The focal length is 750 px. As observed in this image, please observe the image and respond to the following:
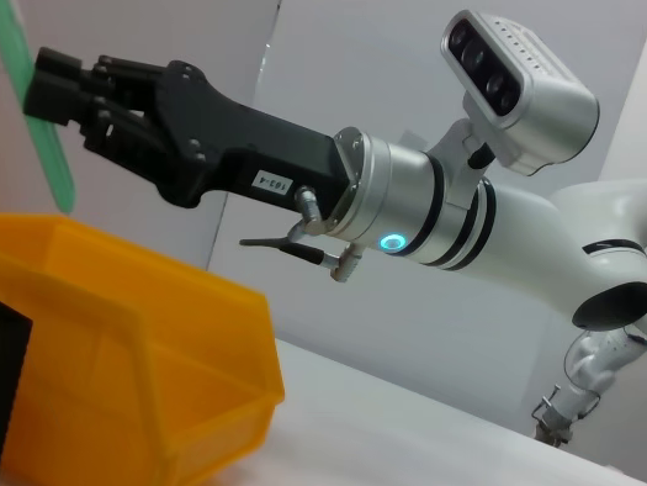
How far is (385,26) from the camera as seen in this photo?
854 millimetres

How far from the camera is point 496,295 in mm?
842

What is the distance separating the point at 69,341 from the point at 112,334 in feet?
0.098

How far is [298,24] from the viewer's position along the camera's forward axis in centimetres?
87.8

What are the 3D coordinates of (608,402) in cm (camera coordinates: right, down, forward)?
(91.1, 51.2, 240.1)

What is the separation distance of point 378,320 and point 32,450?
0.508 metres

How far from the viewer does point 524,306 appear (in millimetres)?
835

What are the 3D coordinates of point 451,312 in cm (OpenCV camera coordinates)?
(14.6, 8.0, 85.5)

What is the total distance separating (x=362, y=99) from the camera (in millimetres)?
866

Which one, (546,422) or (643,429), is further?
(643,429)

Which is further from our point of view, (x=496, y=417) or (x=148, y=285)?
(x=496, y=417)

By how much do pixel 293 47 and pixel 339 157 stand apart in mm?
484

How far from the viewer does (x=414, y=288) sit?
864 mm

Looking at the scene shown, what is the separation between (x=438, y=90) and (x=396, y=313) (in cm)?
25.9

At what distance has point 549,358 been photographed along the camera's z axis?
2.423m

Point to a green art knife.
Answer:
(25, 84)

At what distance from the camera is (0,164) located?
548 mm
